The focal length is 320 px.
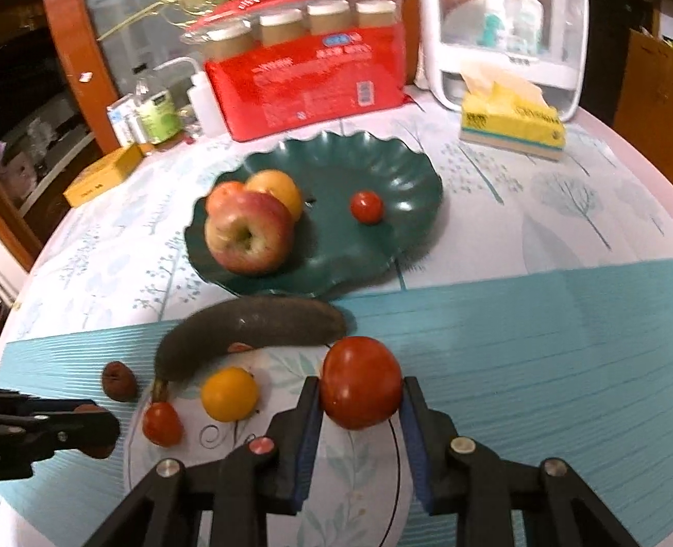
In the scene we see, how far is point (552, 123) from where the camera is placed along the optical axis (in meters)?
0.280

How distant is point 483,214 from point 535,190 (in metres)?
0.083

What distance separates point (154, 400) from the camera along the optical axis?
18.4 cm

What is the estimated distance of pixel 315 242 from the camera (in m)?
0.260

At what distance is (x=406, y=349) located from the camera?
0.624 feet

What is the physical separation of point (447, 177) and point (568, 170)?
169 millimetres

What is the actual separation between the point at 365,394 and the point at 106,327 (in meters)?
0.286

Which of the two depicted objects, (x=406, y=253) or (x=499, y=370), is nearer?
(x=499, y=370)

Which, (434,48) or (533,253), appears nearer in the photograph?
(533,253)

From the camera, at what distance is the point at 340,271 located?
0.228m

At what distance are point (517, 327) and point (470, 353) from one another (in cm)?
4.0

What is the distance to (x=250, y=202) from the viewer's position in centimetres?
20.9

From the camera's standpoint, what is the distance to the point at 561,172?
29.1cm

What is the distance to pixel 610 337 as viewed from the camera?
0.161 m

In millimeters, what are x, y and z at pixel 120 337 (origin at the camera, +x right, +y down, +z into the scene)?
(-204, 54, 241)

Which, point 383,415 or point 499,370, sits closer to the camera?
point 383,415

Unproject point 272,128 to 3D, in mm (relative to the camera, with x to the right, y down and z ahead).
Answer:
(-99, -221, 439)

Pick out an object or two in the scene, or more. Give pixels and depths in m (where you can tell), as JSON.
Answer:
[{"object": "red tomato", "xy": [362, 382], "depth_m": 0.104}, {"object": "yellow tissue box", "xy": [514, 124], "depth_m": 0.303}, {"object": "white appliance", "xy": [504, 31]}]
